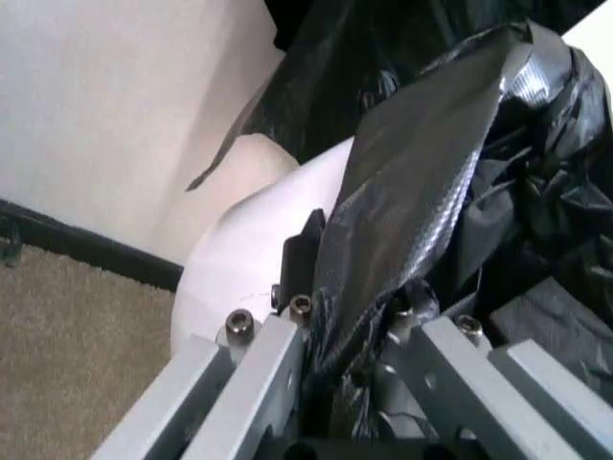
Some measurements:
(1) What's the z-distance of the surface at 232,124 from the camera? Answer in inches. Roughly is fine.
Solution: Approx. 15 in
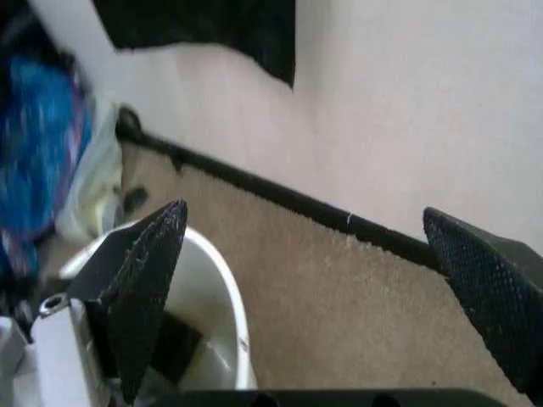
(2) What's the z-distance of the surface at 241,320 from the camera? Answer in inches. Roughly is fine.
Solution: Approx. 10 in
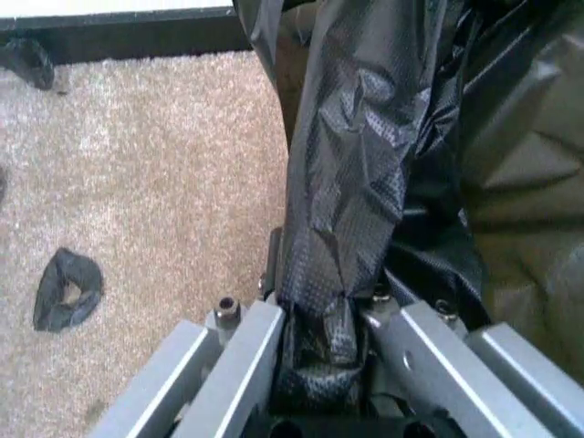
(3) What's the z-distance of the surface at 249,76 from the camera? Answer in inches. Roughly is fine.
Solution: Approx. 15 in
